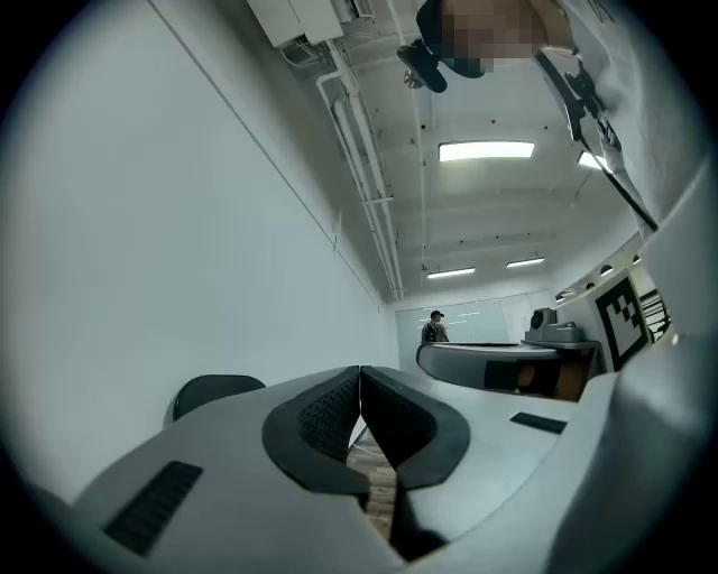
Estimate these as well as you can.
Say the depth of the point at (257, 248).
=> Around 0.78 meters.
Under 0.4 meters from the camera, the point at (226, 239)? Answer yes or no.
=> no
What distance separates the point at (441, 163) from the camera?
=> 2.27 meters, roughly.
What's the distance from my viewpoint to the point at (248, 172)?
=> I'd say 0.72 meters.
